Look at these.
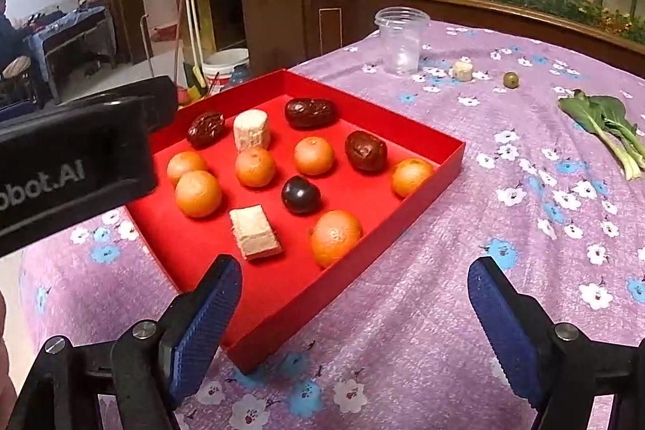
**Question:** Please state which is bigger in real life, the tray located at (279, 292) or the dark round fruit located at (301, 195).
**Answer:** The tray.

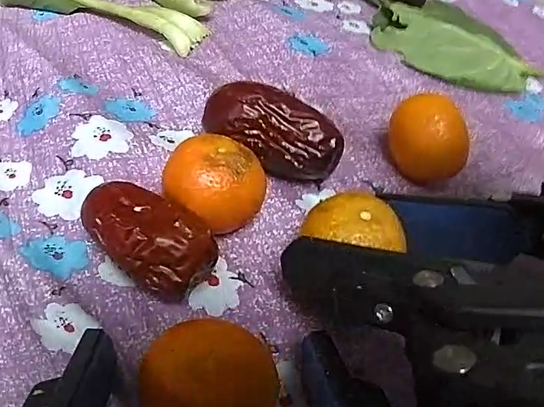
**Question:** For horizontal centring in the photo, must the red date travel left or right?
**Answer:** Right.

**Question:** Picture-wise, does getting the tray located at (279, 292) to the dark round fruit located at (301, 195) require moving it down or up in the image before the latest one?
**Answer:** Up.

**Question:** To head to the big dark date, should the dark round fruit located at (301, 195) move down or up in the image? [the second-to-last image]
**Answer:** Up.

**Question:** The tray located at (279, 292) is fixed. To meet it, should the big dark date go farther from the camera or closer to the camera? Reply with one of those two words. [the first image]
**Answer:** Closer.

